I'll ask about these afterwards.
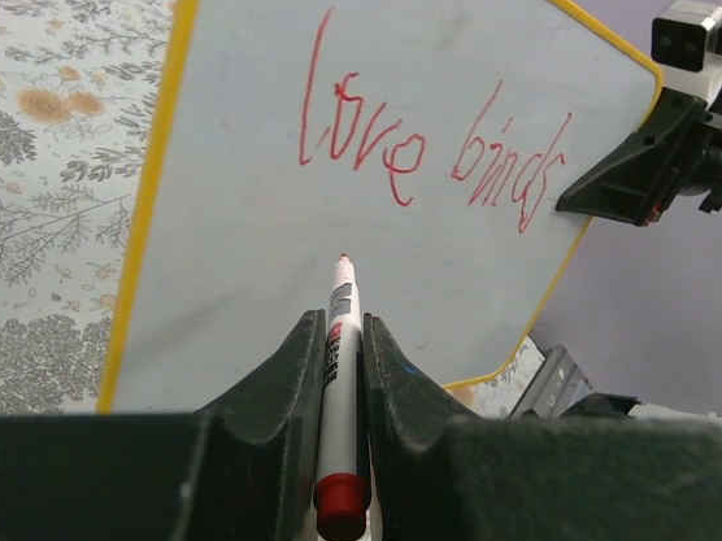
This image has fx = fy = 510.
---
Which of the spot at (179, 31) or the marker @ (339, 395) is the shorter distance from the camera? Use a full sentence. Of the spot at (179, 31) and the marker @ (339, 395), the one in front from the camera's view is the marker @ (339, 395).
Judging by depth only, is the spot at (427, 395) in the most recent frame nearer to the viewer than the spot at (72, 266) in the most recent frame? Yes.
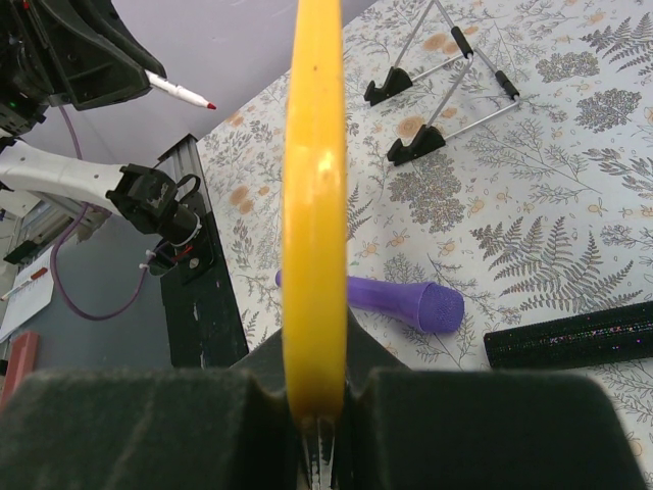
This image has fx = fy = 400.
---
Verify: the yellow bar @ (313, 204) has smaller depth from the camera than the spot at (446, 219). Yes.
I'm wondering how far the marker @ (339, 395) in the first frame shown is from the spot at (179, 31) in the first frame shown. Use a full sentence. The spot at (179, 31) in the first frame shown and the marker @ (339, 395) in the first frame shown are 128 millimetres apart.
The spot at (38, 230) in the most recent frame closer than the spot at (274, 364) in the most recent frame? No.
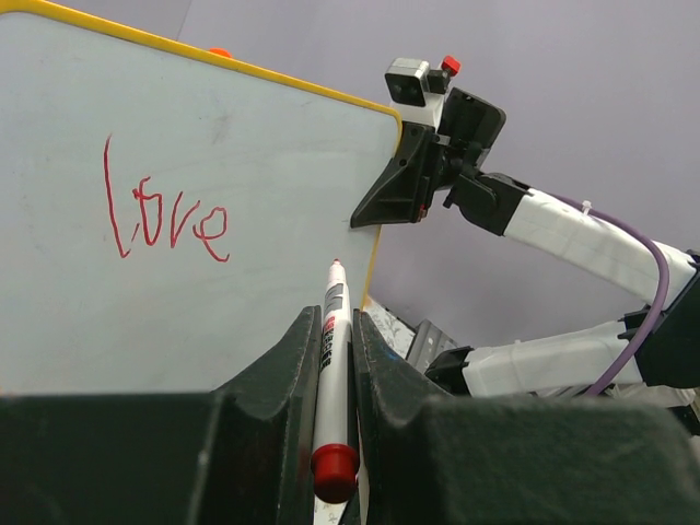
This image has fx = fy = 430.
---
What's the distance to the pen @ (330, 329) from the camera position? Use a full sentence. The camera is separated from the pen @ (330, 329) by 135 millimetres.
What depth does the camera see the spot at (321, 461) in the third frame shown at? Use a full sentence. Measured from the camera, the spot at (321, 461) in the third frame shown is 85 millimetres away.
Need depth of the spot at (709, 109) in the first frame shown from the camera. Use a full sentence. Relative to the camera, the spot at (709, 109) in the first frame shown sits at a depth of 415 millimetres.
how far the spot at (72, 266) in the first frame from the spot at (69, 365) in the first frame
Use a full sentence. From the spot at (72, 266) in the first frame to the spot at (69, 365) in the first frame it is 82 millimetres.
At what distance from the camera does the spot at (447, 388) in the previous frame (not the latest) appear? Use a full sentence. The distance between the lens and the spot at (447, 388) in the previous frame (not the latest) is 34 millimetres.
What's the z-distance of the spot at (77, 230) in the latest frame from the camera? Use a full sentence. The camera is separated from the spot at (77, 230) in the latest frame by 231 millimetres.
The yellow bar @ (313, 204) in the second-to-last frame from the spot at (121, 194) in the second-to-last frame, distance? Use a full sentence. The segment joining the yellow bar @ (313, 204) in the second-to-last frame and the spot at (121, 194) in the second-to-last frame has a length of 597 millimetres.
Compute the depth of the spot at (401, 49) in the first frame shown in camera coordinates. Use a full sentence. The z-distance from the camera to the spot at (401, 49) in the first frame shown is 218 millimetres.
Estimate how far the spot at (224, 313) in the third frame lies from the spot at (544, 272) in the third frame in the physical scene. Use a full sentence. The distance of the spot at (544, 272) in the third frame from the spot at (224, 313) in the third frame is about 655 millimetres.
